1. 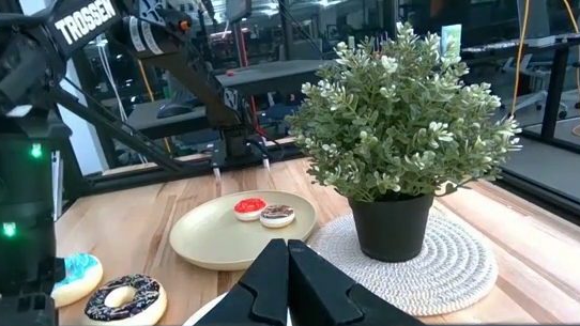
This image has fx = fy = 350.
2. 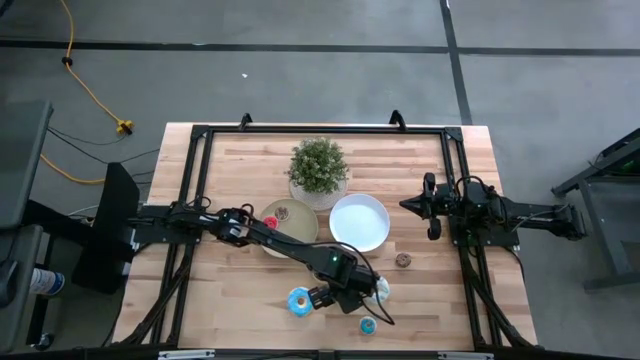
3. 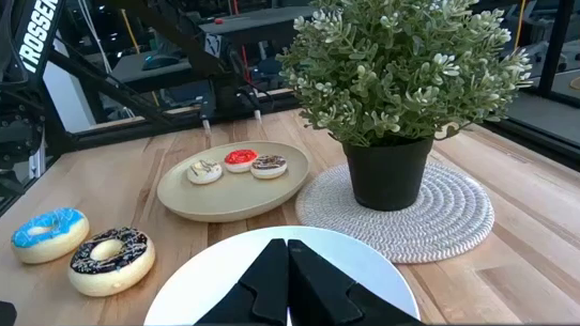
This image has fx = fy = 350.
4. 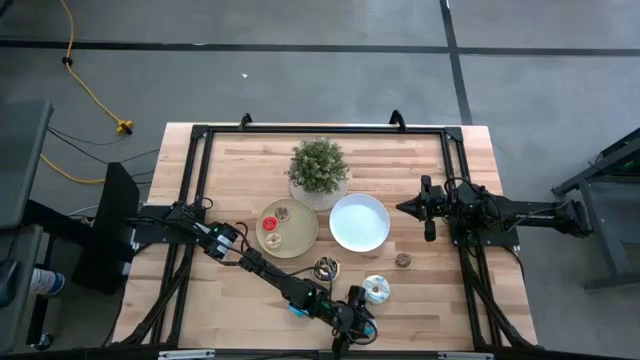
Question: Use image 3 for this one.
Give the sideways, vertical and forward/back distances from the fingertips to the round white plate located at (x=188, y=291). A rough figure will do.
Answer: Left: 3 inches, down: 5 inches and forward: 6 inches.

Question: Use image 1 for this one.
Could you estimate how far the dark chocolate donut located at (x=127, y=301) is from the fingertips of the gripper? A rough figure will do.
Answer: 11 inches.

